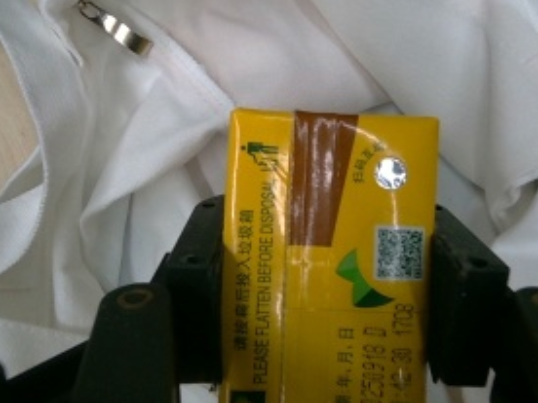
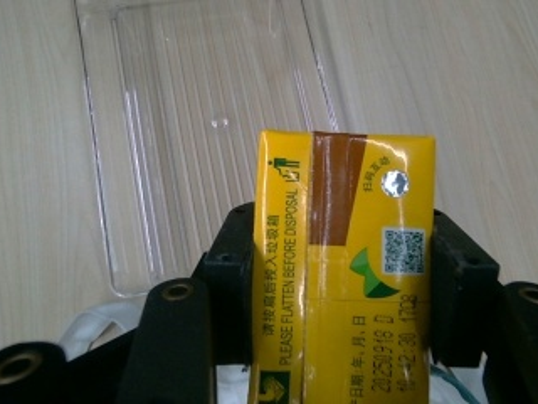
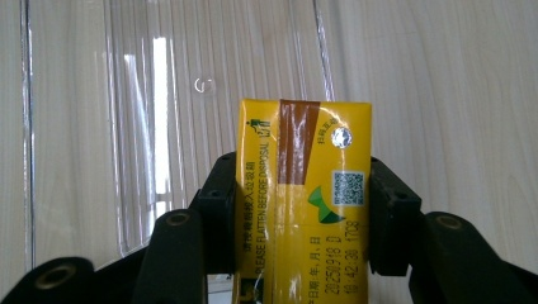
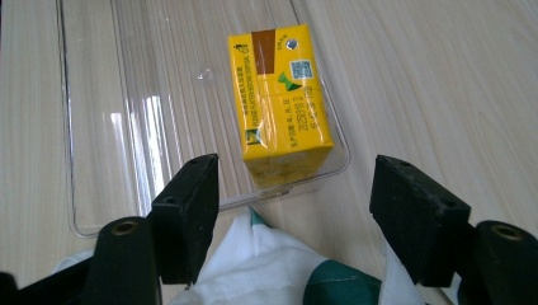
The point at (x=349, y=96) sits 25.1 cm from the camera.
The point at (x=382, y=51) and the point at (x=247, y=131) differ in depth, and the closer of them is the point at (x=247, y=131).
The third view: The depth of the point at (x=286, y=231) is 7.4 cm.
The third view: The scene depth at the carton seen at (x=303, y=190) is 7.2 cm.
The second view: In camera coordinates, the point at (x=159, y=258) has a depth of 29.9 cm.
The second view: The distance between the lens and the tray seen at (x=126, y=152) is 31.4 cm.
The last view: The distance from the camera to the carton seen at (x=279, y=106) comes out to 12.1 cm.
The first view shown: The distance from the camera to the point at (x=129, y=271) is 20.7 cm.
